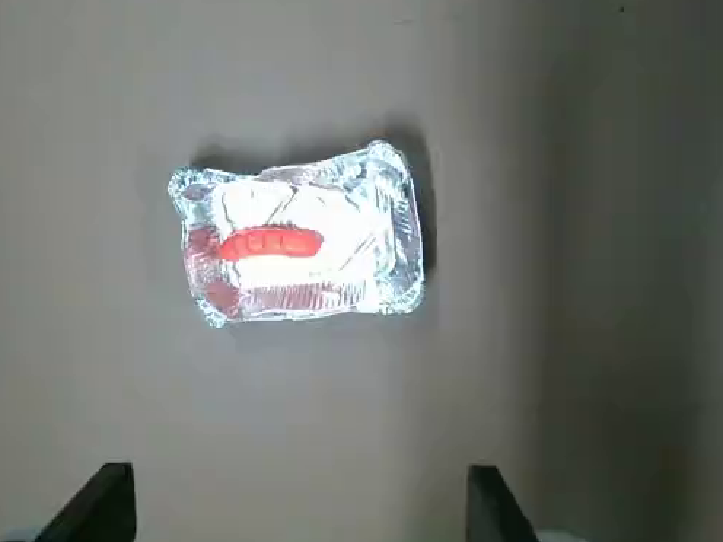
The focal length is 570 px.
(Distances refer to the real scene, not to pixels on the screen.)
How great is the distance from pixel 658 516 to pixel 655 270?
0.286 m

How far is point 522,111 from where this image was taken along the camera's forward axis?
0.522 m

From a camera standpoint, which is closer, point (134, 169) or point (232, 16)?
point (232, 16)

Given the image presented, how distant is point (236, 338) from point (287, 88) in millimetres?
261

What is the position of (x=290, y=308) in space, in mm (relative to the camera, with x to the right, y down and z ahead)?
(-69, 36, 547)

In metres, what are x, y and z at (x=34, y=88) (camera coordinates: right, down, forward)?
(-0.319, -0.178, 0.539)

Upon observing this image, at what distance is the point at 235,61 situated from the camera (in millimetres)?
523

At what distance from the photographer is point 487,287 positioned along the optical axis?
0.568m

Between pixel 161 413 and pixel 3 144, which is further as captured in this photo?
pixel 161 413

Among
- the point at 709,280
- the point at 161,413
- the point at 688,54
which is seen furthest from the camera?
the point at 161,413

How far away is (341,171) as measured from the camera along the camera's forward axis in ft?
1.696

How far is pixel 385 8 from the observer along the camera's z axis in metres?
0.505

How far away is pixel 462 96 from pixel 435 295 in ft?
0.623

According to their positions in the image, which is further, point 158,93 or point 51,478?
point 51,478

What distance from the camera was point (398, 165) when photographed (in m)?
0.491

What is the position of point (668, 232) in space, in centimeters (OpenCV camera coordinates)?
(28.8, -3.6, 54.4)

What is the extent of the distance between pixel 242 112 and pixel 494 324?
1.060 ft

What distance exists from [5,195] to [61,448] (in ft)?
0.992

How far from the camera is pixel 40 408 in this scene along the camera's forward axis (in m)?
0.638

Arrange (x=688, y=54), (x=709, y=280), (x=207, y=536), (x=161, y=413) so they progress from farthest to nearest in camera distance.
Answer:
(x=207, y=536), (x=161, y=413), (x=709, y=280), (x=688, y=54)

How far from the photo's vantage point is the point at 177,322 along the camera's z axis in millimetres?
598

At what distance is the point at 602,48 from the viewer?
1.656ft

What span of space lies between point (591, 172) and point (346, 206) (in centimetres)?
22.8
